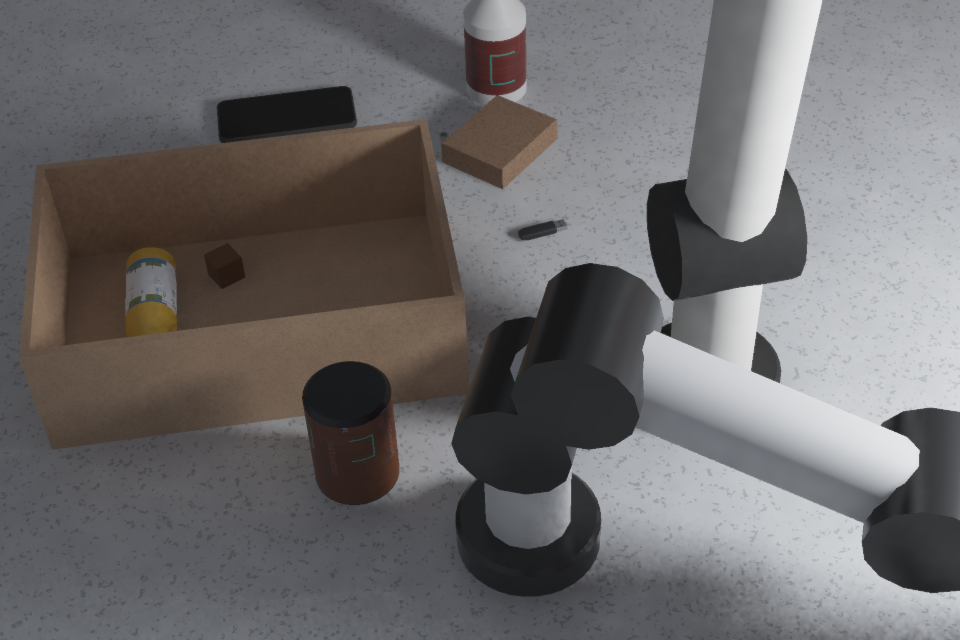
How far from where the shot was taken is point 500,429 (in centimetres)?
110.5

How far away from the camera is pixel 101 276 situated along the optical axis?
1518 millimetres

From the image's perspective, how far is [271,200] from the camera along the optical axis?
1.524m

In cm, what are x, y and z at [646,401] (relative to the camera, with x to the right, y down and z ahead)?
(11.8, 5.8, 107.0)

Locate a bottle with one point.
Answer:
(150, 292)

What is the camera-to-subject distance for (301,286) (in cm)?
149.9

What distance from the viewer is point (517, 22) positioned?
163.6 centimetres

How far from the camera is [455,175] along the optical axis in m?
1.617

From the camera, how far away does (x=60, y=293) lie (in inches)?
57.35

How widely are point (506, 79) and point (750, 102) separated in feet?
2.037

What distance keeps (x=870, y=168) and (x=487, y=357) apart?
638mm

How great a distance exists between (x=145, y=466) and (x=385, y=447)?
231 mm

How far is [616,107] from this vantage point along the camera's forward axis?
169.2cm

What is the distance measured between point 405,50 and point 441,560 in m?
0.735

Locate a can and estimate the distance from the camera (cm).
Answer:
(351, 432), 123.6 cm

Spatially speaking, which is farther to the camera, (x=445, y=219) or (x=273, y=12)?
(x=273, y=12)

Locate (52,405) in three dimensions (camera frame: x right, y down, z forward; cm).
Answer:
(-37.3, 7.5, 132.3)

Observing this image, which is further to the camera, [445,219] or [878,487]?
[445,219]

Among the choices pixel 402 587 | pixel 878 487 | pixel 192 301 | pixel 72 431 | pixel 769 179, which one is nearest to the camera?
pixel 878 487
